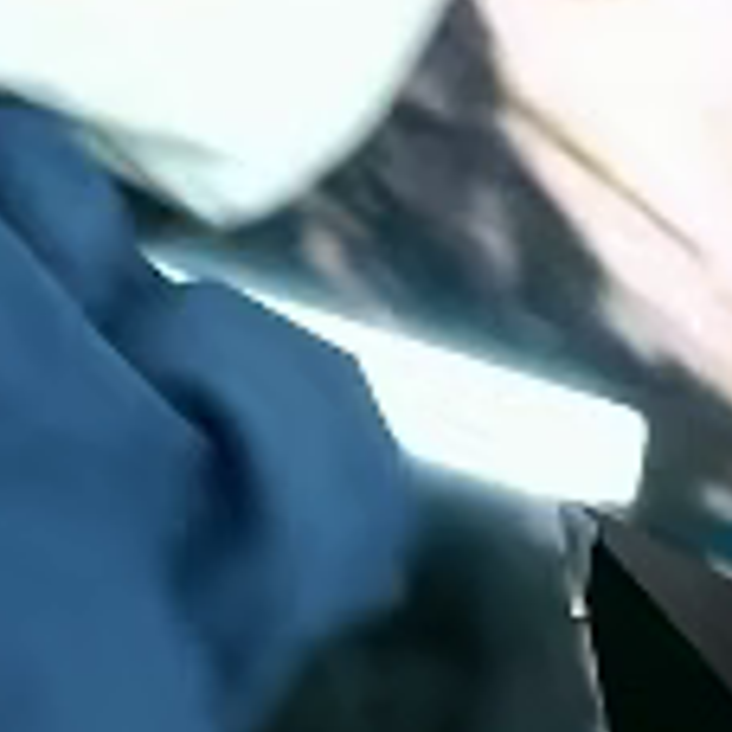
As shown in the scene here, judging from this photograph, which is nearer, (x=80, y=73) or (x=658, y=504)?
(x=80, y=73)

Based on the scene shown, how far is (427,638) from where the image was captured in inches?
16.06

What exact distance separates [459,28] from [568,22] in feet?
0.128

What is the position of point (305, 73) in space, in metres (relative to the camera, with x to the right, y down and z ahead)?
(-0.016, -0.076, 0.402)

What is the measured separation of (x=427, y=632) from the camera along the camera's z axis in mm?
408

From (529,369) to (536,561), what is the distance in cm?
5.5

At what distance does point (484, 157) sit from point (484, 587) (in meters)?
0.124

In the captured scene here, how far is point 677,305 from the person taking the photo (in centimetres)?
47.2

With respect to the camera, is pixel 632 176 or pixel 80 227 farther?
pixel 632 176

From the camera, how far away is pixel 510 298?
44.7 centimetres

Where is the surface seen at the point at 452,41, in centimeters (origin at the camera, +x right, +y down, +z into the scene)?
(2.5, -9.5, 45.2)

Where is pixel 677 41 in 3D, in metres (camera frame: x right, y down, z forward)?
(0.097, -0.102, 0.490)

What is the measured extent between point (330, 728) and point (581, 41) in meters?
0.221

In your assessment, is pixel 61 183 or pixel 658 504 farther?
pixel 658 504

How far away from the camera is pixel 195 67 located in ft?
1.196

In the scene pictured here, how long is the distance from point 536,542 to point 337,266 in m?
0.094

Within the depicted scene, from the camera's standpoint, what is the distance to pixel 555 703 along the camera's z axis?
42.4cm

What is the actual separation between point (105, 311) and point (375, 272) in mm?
113

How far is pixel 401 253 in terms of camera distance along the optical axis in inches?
17.02

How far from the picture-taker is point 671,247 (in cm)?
47.6

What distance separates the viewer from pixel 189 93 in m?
0.363
